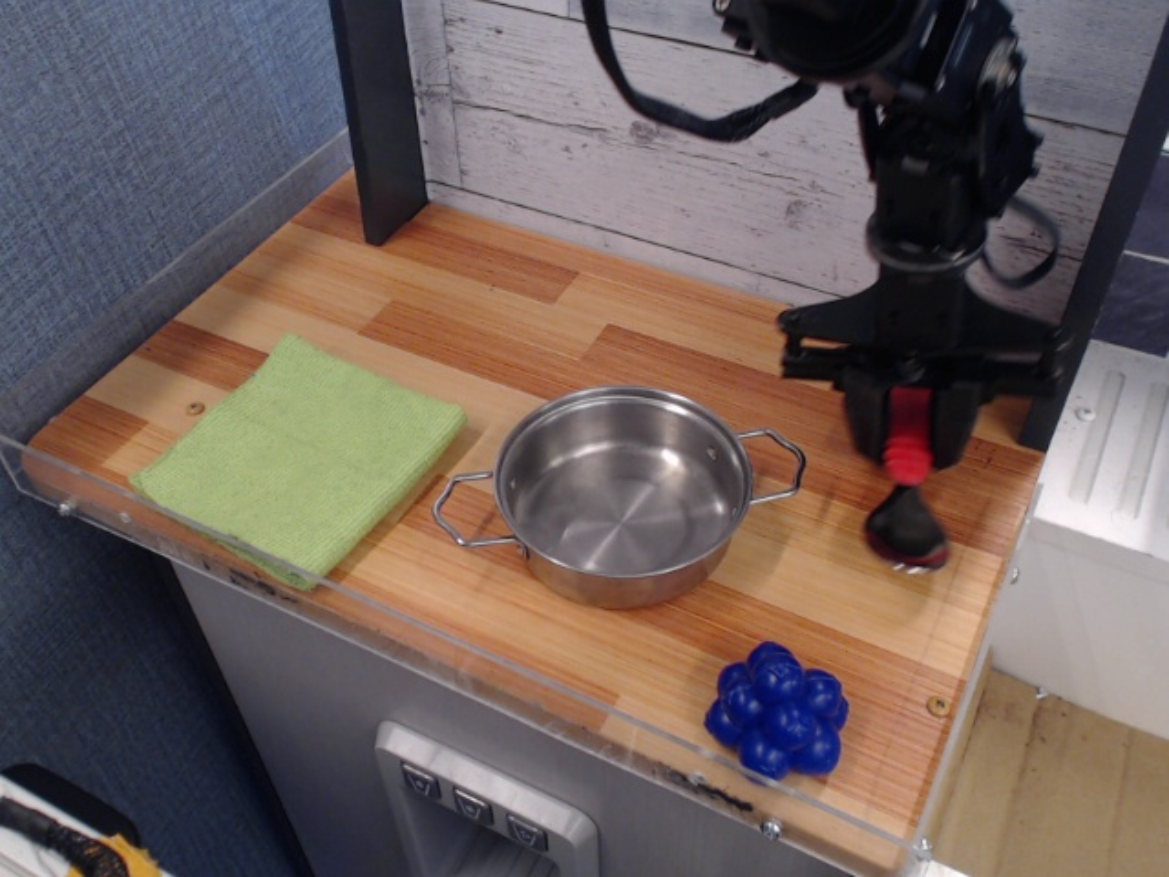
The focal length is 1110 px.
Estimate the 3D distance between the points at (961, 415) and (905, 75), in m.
0.165
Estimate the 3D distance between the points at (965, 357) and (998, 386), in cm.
1.8
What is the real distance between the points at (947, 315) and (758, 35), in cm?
14.3
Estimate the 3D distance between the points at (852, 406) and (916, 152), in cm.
11.2
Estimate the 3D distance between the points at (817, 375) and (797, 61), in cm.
18.2
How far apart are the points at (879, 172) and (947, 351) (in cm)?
7.7
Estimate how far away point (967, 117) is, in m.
0.325
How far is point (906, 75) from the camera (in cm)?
29.8
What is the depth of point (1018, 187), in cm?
37.3
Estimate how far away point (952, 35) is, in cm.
30.0
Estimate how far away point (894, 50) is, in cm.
26.5
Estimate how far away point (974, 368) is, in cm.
41.7
